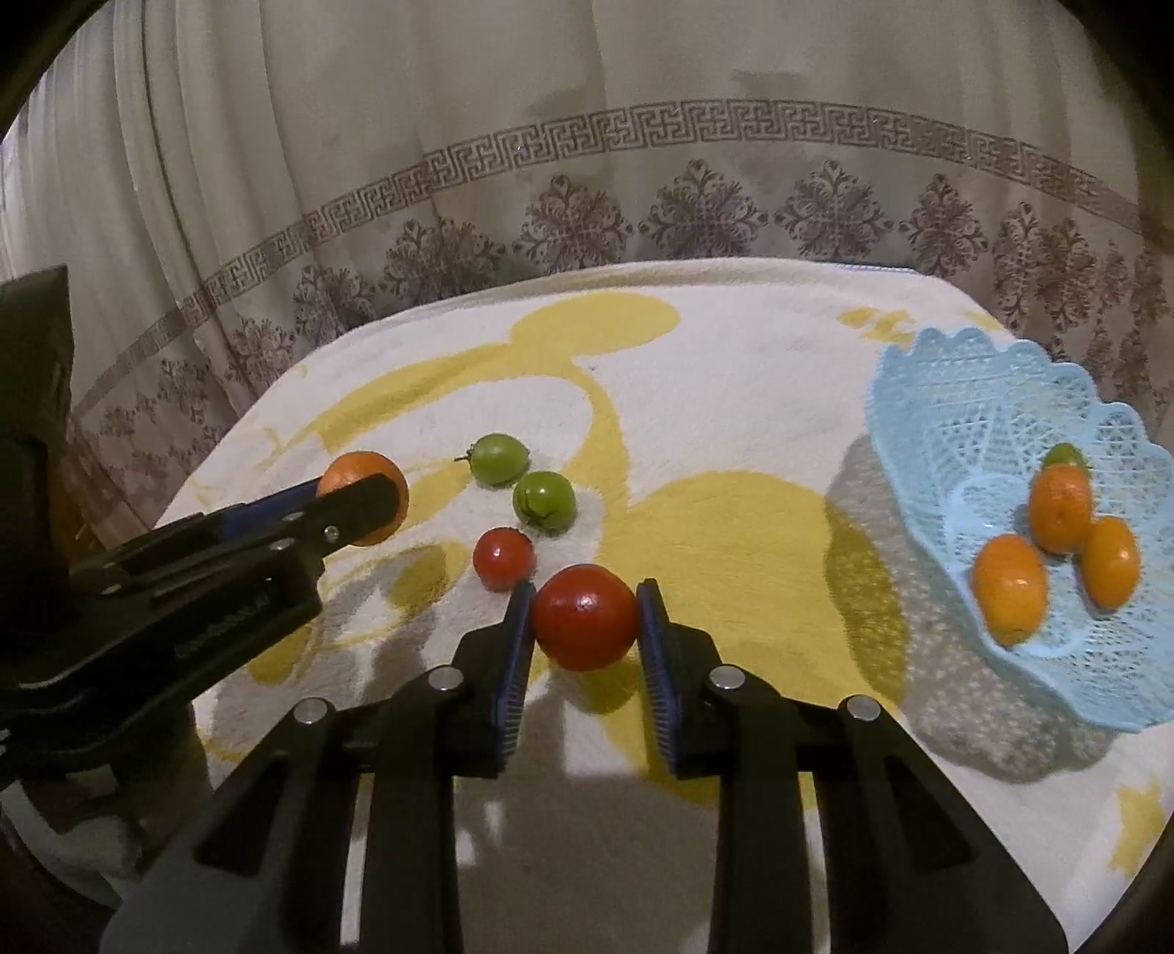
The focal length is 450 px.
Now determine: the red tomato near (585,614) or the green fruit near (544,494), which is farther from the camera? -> the green fruit
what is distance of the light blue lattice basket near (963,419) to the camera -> 171 mm
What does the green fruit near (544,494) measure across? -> 29 mm
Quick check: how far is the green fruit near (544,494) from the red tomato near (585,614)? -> 103 mm
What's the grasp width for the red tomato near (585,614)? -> 28 mm
